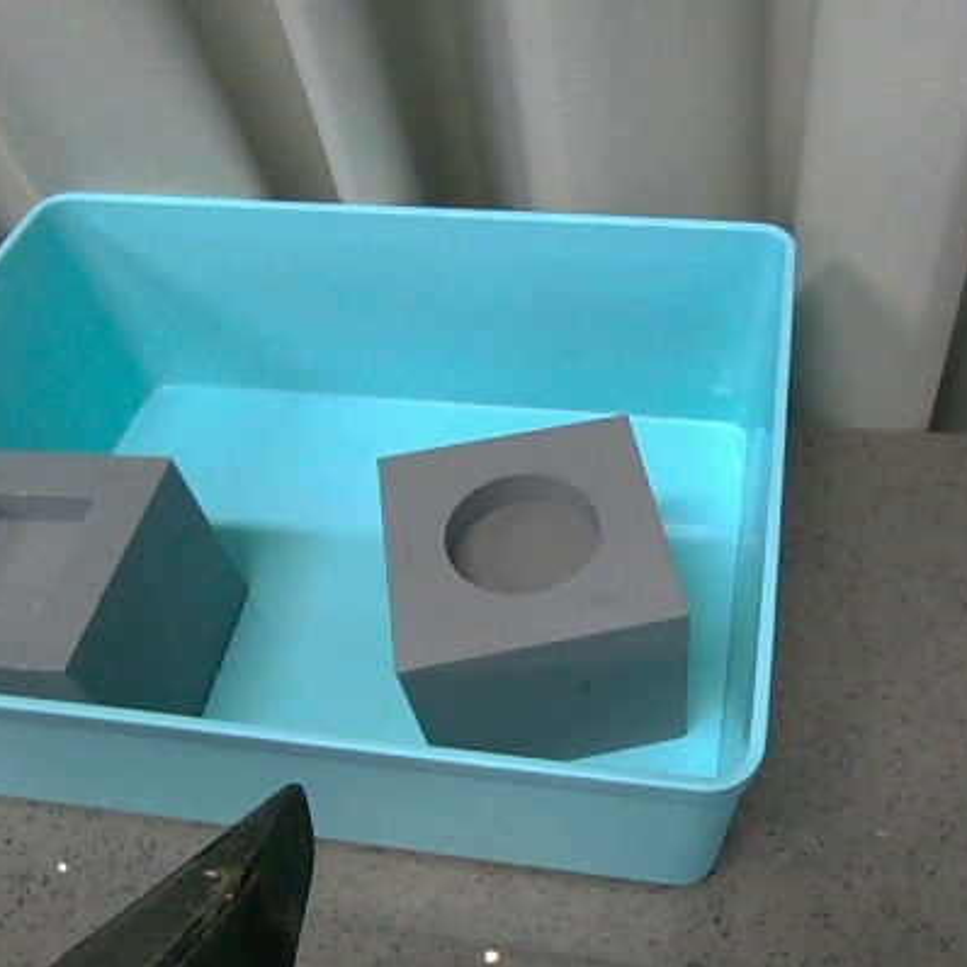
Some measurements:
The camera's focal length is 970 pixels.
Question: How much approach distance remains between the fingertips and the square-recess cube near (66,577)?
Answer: approximately 19.5 cm

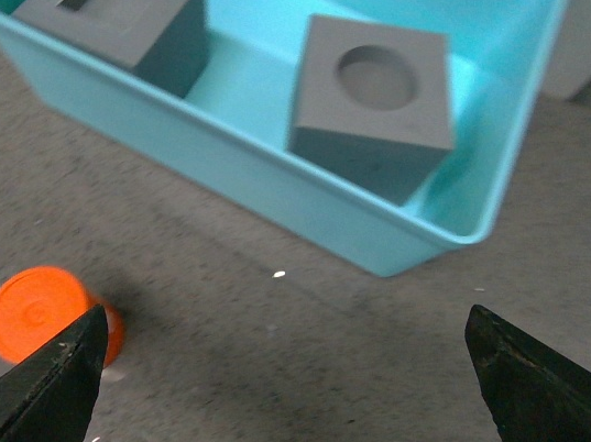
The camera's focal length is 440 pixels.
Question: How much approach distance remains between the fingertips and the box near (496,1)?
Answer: approximately 29.4 cm

